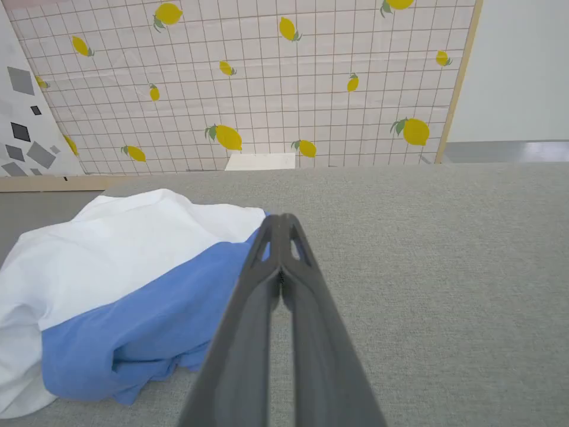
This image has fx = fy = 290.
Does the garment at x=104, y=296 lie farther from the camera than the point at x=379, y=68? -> No
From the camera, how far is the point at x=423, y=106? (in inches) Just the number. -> 34.3
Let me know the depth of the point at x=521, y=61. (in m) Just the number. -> 0.959
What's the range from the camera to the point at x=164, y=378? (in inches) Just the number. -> 8.4
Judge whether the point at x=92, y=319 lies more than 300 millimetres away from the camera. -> No
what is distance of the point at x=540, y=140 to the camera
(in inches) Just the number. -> 44.5
